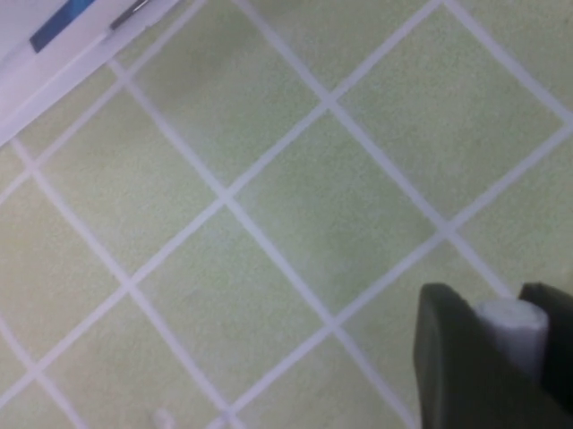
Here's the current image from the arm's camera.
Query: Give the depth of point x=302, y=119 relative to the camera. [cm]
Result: 15.8cm
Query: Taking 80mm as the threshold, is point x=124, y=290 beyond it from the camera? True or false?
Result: True
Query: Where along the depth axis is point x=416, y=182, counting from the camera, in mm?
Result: 151mm
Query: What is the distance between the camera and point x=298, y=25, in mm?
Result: 159mm
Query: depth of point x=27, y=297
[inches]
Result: 6.9in
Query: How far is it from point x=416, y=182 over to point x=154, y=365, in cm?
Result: 9.6cm
